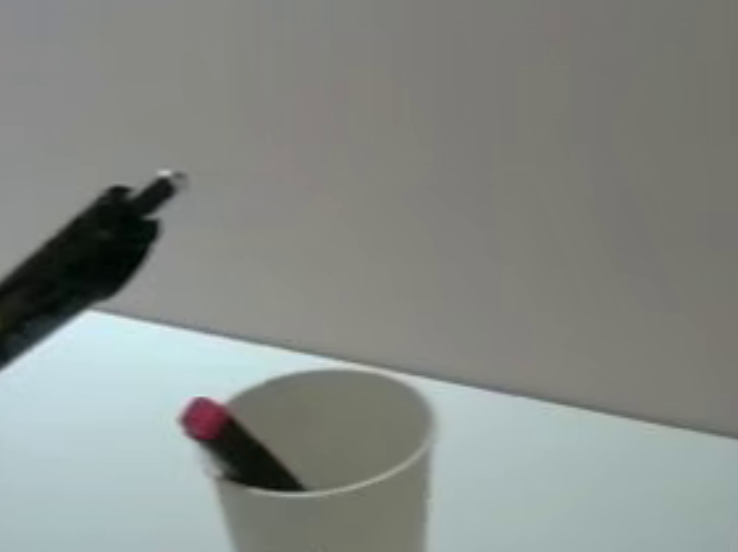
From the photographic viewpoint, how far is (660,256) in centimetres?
50.4

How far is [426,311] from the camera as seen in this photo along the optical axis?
1.931 feet

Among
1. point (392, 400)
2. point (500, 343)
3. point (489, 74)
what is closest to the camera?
point (392, 400)

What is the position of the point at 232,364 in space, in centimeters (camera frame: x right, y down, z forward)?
(-8.0, 5.3, 64.4)

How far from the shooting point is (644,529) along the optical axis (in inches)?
18.90

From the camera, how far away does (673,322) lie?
516 mm

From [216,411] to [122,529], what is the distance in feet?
0.68

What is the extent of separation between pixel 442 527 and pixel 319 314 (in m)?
0.17

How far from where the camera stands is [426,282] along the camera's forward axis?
0.58 m

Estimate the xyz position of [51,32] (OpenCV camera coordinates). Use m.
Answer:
(-0.184, -0.143, 0.635)

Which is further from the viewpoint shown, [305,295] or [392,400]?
[305,295]

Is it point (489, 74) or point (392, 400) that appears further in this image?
point (489, 74)

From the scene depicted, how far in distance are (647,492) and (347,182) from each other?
23.1cm

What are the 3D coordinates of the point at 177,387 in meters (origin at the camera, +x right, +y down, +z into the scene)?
(-0.110, 0.065, 0.627)

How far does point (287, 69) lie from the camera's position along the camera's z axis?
0.57 meters

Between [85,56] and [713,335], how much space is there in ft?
1.29

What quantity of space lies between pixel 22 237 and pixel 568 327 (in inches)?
14.89

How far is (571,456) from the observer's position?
1.750ft

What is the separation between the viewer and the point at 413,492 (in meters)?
0.38

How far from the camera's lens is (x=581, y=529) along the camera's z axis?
0.48 m

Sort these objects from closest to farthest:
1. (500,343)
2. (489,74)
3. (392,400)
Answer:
(392,400), (489,74), (500,343)

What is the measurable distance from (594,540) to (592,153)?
18.6 centimetres
